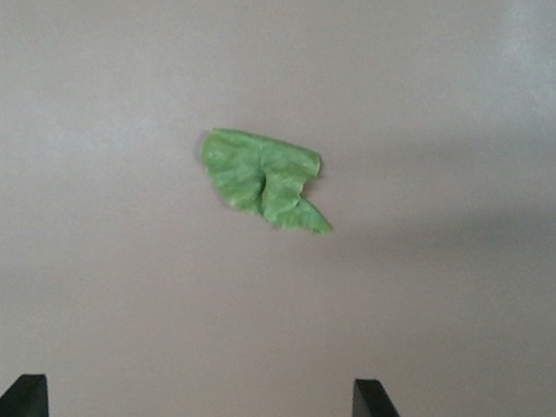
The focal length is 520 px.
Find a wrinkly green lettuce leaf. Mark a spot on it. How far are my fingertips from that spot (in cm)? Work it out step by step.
Where the fingertips would meet: pixel (201, 404), depth ≈ 16.4 cm
Wrinkly green lettuce leaf: pixel (258, 173), depth ≈ 51.1 cm
Ahead = object depth - fingertip depth = 51.1 - 16.4 = 34.7 cm
Right of the fingertips ≈ 3.4 cm
Down from the fingertips ≈ -9.7 cm
Total distance = sqrt(ahead^2 + right^2 + down^2) = sqrt(34.7^2 + 3.4^2 + (-9.7)^2) = 36.2 cm
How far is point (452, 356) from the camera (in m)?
0.527
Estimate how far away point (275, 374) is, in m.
0.545
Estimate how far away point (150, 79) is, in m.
0.516
